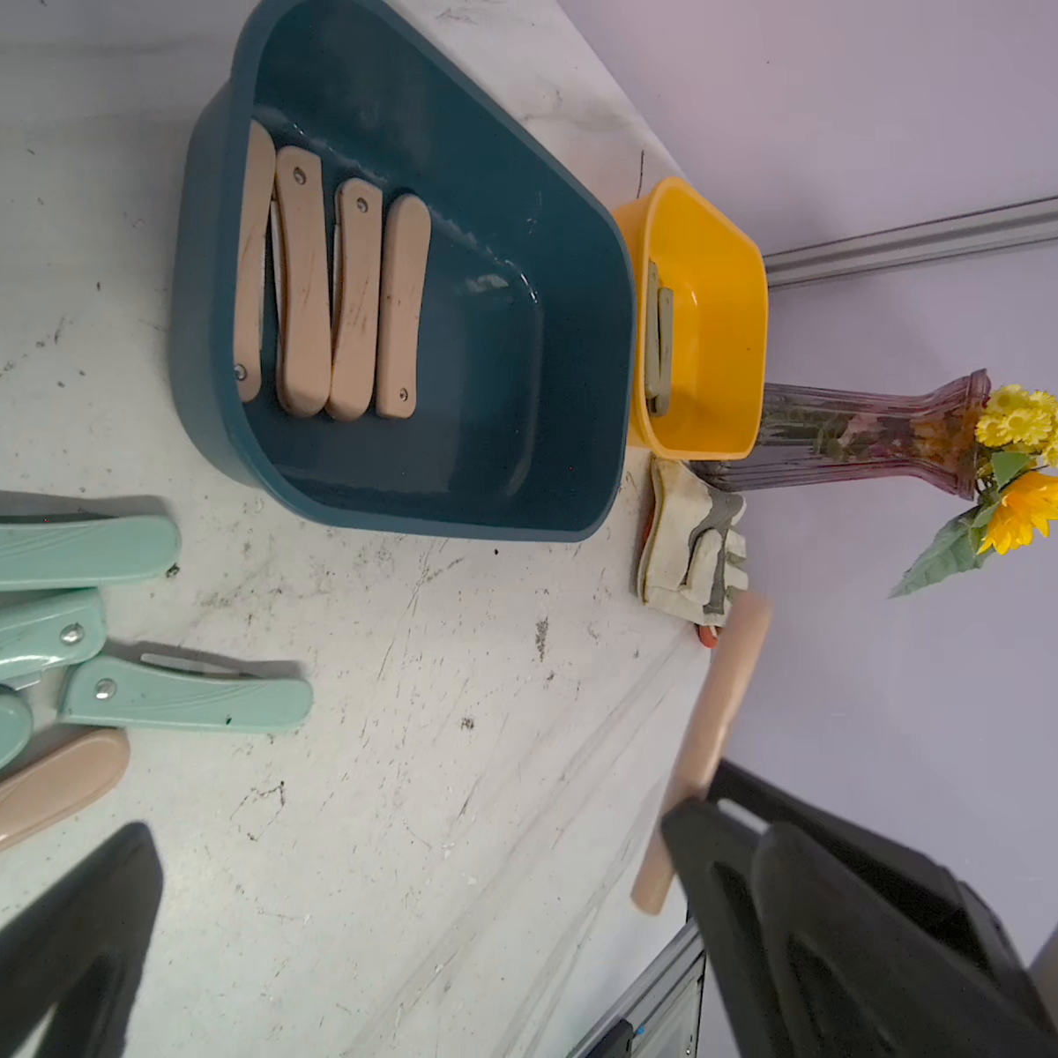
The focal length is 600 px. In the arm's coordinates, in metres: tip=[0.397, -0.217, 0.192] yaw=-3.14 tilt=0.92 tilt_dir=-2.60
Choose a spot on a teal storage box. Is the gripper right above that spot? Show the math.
Teal storage box: pixel (505, 460)
Where the gripper would land: (106, 665)
Offset right in the picture ≈ 0.219 m
Offset up in the picture ≈ 0.074 m
Picture right, in the arm's axes = (cos(yaw), sin(yaw)) = (cos(-3.14), sin(-3.14)) = (-1.000, -0.002)
Picture up, in the arm's axes = (-sin(yaw), cos(yaw)) = (0.002, -1.000)
Move = offset right × picture right + offset up × picture up = 0.219 × (-1.000, -0.002) + 0.074 × (0.002, -1.000) = (-0.219, -0.074) m
New position = tip + move = (0.397, -0.217) + (-0.219, -0.074) = (0.178, -0.291) m
Length of the move = √((-0.219)² + (-0.074)²) = 0.231 m
Lined up (within 0.02 m)? 0.231 ≥ 0.02, so no
